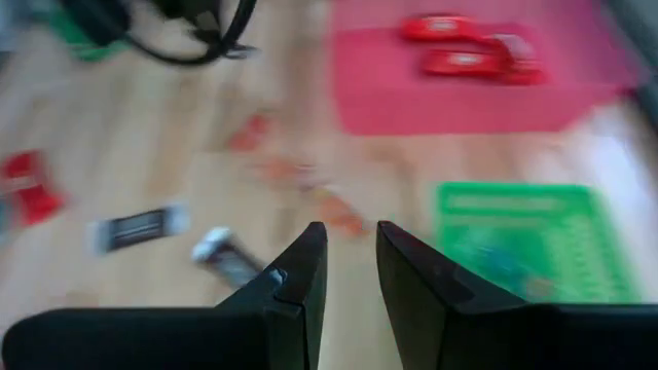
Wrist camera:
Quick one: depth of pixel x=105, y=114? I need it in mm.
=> Maybe 368 mm.
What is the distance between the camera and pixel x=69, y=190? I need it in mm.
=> It's 320 mm away.
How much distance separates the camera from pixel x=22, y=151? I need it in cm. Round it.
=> Roughly 35 cm.
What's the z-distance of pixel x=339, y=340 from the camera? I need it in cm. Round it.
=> About 24 cm from the camera.
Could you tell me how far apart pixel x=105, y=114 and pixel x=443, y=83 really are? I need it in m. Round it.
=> It comes to 0.37 m.
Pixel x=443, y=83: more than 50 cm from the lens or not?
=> no
